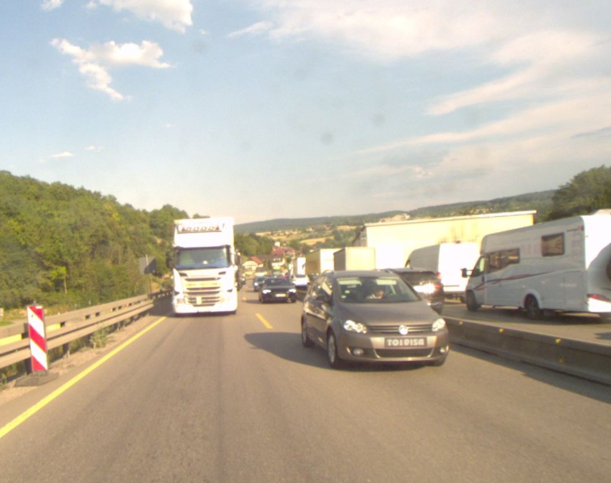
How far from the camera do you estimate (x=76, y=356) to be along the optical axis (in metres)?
11.2

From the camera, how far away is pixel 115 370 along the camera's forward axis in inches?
356

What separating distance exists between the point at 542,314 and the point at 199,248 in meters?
11.3

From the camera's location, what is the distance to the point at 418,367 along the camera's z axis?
372 inches

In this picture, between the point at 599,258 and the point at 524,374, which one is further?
the point at 599,258

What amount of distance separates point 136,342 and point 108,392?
6.00 m

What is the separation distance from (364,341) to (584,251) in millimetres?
8157

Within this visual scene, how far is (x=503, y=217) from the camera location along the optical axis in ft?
285

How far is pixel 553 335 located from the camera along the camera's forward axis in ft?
44.4

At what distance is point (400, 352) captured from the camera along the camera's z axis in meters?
8.78

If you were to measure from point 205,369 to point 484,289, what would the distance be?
12.8m

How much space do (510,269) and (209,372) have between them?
11775 millimetres

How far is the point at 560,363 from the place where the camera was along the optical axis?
8191mm

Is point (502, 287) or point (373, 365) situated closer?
point (373, 365)

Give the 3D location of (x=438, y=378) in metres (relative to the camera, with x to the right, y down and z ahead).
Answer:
(1.95, 2.12, 8.47)

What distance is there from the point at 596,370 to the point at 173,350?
309 inches

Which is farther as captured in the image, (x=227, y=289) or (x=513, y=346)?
(x=227, y=289)

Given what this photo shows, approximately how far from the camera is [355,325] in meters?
8.85

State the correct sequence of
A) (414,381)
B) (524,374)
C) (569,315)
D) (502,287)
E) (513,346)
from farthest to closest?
(502,287)
(569,315)
(513,346)
(524,374)
(414,381)

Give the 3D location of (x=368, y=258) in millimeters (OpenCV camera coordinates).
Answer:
(4236, 1296, 40645)

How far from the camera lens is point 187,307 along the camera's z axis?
19.4m

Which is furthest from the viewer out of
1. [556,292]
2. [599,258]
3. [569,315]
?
[569,315]

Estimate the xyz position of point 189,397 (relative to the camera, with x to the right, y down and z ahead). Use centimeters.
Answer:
(-165, 215, 701)
